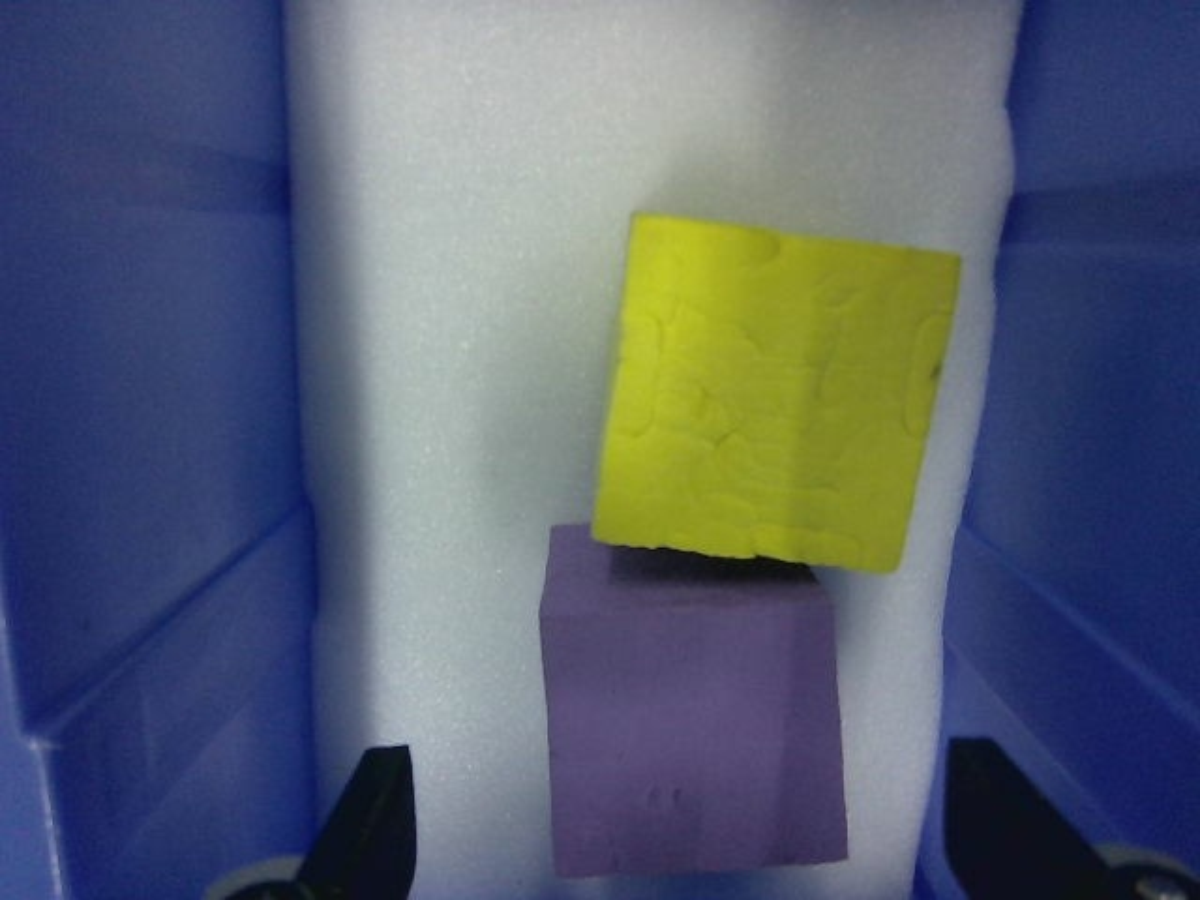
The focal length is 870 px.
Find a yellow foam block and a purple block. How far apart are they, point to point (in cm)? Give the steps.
Yellow foam block: at (780, 357), depth ~ 15.6 cm
Purple block: at (689, 664), depth ~ 17.0 cm
Offset in the image plane ~ 6.1 cm
Depth offset = 17.0 - 15.6 = 1.4 cm
Straight-line distance = sqrt(offset in the image plane**2 + depth offset**2) = sqrt(6.1**2 + 1.4**2) = 6.3 cm
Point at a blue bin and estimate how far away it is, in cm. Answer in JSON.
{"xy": [160, 582], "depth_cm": 15.8}
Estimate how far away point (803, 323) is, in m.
0.155
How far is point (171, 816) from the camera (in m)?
0.164
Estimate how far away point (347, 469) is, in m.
0.223
